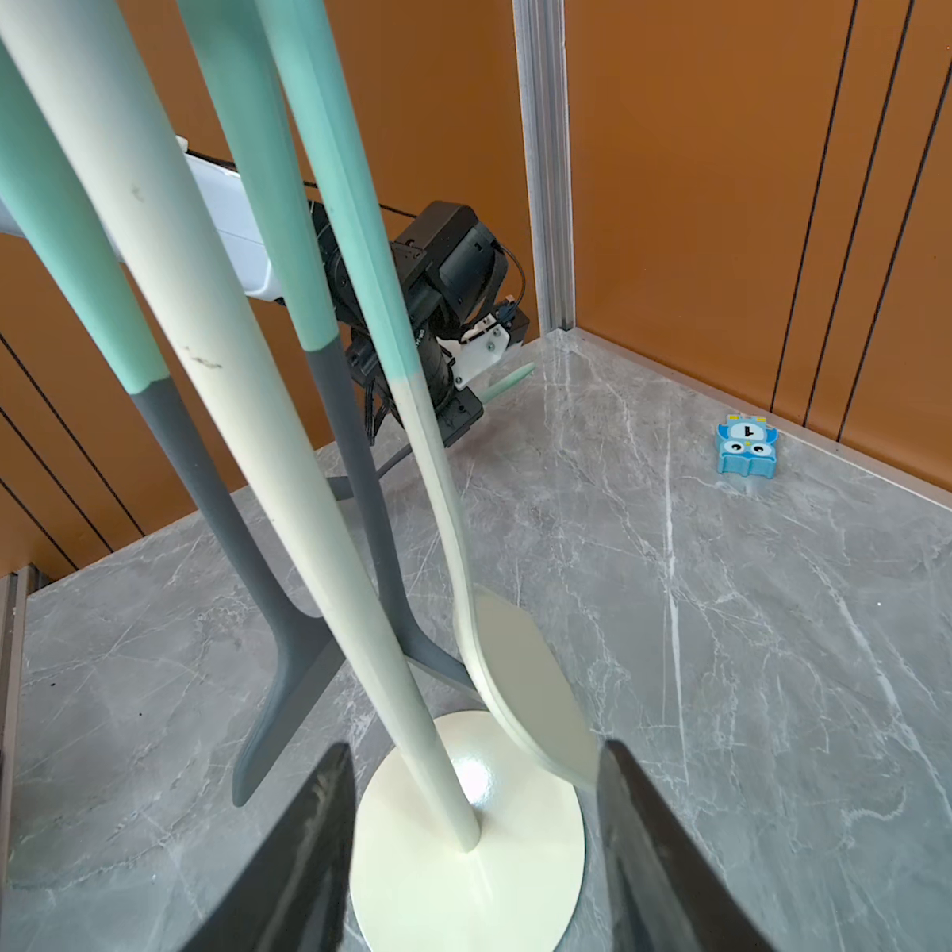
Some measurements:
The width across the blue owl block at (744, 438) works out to 0.051 meters.
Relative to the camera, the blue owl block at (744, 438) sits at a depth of 0.516 meters.
